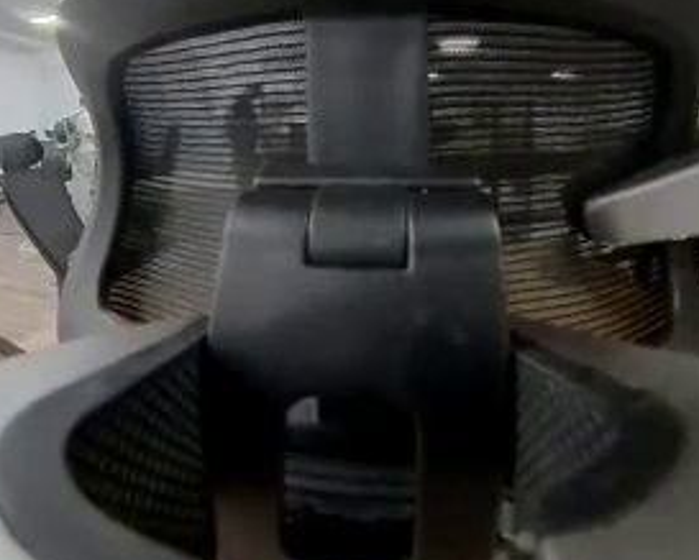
does pixel (19,241) sit closer to the lens than pixel (334,124) does
No
Which is further into the scene, pixel (410,93) or pixel (70,208)?
pixel (70,208)
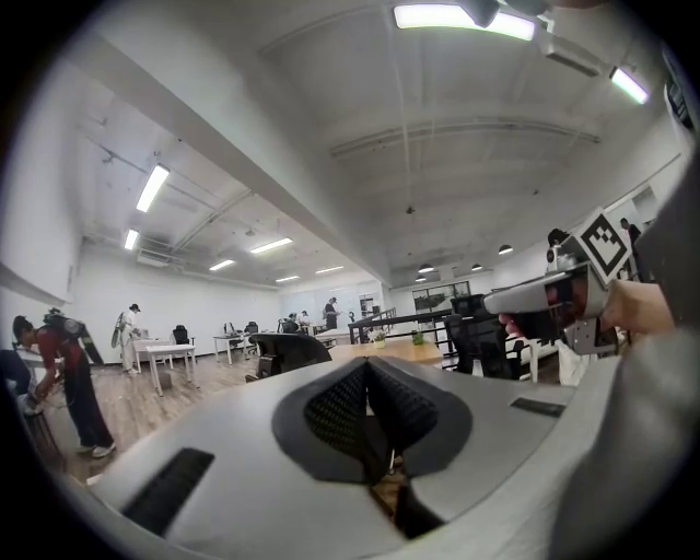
does pixel (282,183) sit closer to the lens than pixel (334,177) does
Yes
Which is further into the scene, pixel (282,132) or pixel (500,196)?
pixel (500,196)
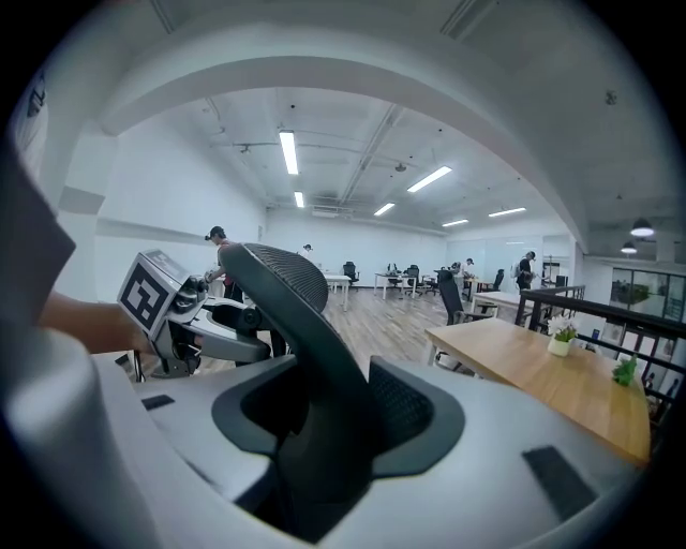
does pixel (287,235) sit closer to the lens than pixel (409,334) does
No
Which is further into the scene, pixel (299,158) or pixel (337,211)?
pixel (337,211)
